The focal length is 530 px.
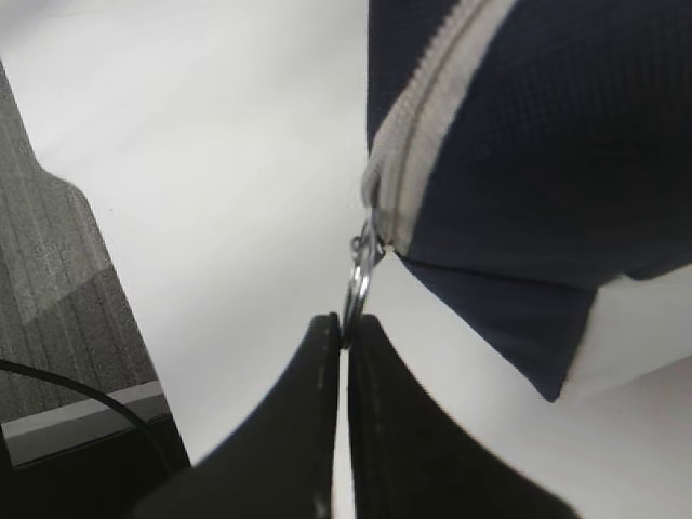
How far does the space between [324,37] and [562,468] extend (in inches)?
11.32

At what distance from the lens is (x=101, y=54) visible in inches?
16.08

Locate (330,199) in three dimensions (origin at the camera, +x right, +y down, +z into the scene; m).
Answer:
(-0.011, -0.024, 0.315)

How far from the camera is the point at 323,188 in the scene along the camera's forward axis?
0.319m

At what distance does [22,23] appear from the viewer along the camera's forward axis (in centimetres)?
44.9

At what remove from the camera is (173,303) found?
32.0 centimetres

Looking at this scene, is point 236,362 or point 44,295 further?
point 44,295

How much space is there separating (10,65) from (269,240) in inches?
11.47

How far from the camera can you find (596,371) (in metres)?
0.249

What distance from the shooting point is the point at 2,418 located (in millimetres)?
1188

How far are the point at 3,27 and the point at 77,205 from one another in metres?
0.957

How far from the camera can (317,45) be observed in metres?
0.355

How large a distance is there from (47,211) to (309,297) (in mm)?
1289

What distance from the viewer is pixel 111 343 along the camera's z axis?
117.8 centimetres

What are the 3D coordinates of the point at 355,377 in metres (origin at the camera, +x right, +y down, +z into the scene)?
(0.001, 0.024, 0.093)

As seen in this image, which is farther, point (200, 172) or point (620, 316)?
point (200, 172)

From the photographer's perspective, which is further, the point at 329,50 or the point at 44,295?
the point at 44,295
